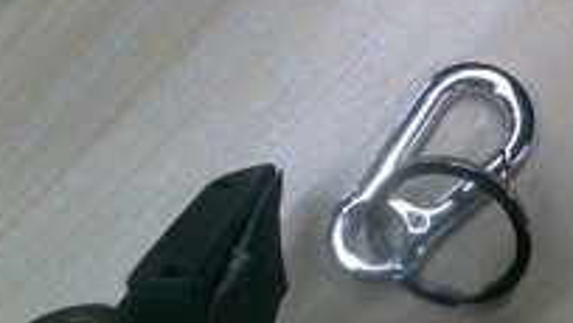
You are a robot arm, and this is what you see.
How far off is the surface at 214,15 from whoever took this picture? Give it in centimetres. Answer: around 13 cm
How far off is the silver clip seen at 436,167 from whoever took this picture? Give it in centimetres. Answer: around 12 cm
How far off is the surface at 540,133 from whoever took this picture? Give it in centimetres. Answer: around 12 cm
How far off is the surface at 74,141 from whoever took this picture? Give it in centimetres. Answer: around 13 cm
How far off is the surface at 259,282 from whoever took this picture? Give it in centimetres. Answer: around 9 cm
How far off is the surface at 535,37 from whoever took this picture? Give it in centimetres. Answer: around 12 cm
